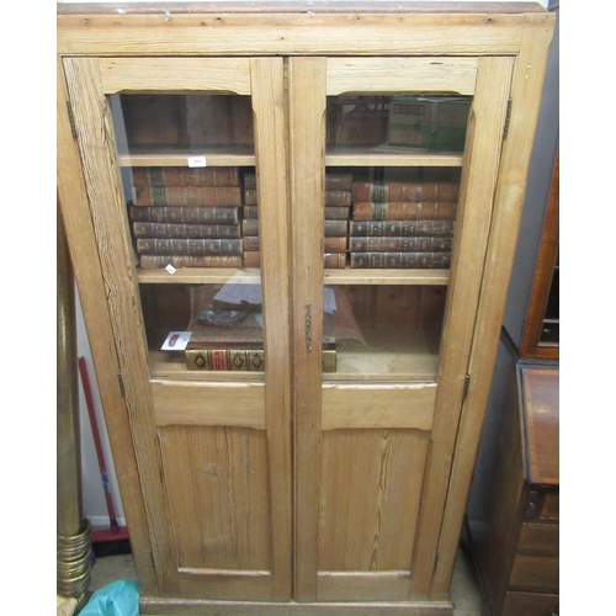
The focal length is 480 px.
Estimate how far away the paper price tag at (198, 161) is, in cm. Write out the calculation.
Opposite edges: (187, 162), (206, 161)
Actual size ≈ 4.1 cm
Size in the image = √((206 - 187)² + (162 - 161)²) = 19 px
Distance = focal length · actual size / size in the image = 480 · 4.1 / 19 = 103.6 cm
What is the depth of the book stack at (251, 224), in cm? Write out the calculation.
Opposite edges: (248, 169), (251, 268)
Actual size ≈ 23.0 cm
Size in the image = √((251 - 248)² + (268 - 169)²) = 99 px
Distance = focal length · actual size / size in the image = 480 · 23.0 / 99 = 111.5 cm
